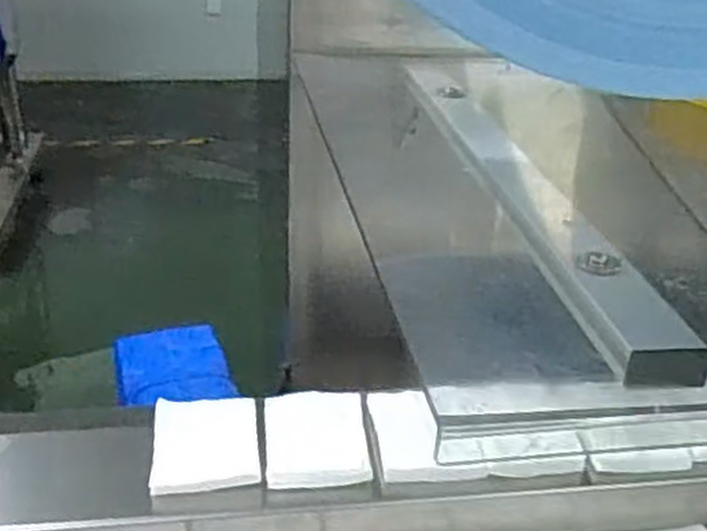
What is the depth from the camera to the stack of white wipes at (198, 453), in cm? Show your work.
Edge pixels: (152, 447), (258, 447)
True span parallel to the image plane: about 7.4 cm
Span in the image = 258 - 152 = 106 px
Focal length: about 840 px
Distance from the camera = focal length * true span / span in the image = 840 * 7.4 / 106 = 58.6 cm
